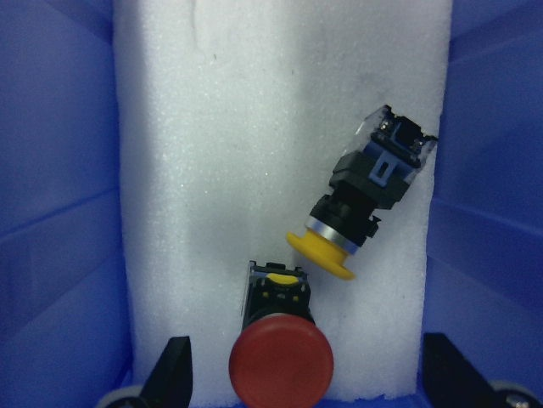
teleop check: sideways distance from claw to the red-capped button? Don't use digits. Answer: one centimetre left
